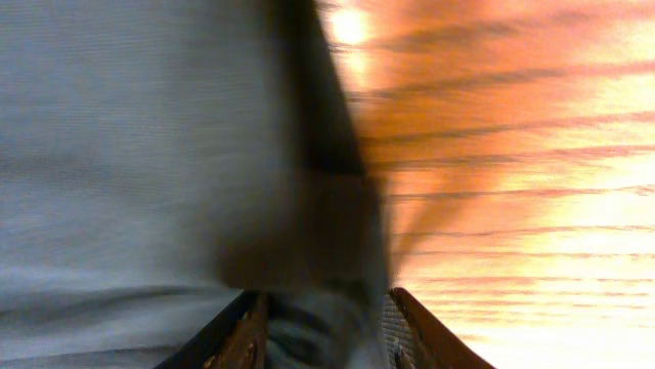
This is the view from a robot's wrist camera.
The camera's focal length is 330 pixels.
Prompt: Say the depth of the fabric at (134, 154). Answer in mm. A rough figure will do. Format: JSON
Response: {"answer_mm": 94}

Prompt: Find the distance between the surface at (232, 187) and the camera. Answer in mm. A rough figure will do. Format: JSON
Response: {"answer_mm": 95}

Prompt: Estimate how far the surface at (454, 146) lies from the fabric at (134, 154) in the physical scene. Answer in mm. A rough figure will do. Format: JSON
Response: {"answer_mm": 87}

Prompt: Determine whether the surface at (193, 279) is positioned farther from the camera than the surface at (454, 146). Format: JSON
Response: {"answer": true}

